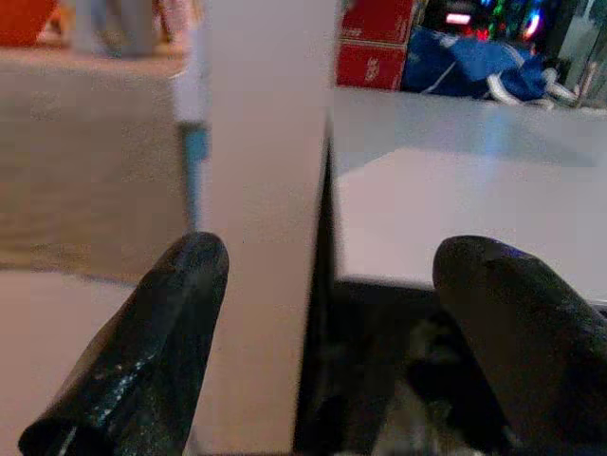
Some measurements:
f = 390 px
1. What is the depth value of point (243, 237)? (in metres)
0.36 metres.
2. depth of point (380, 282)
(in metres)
0.22 metres.
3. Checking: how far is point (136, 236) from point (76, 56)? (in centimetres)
17 centimetres.
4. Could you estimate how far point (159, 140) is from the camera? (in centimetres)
31 centimetres.
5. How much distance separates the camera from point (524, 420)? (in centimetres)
7 centimetres.
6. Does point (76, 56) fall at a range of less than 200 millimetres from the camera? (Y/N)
N.
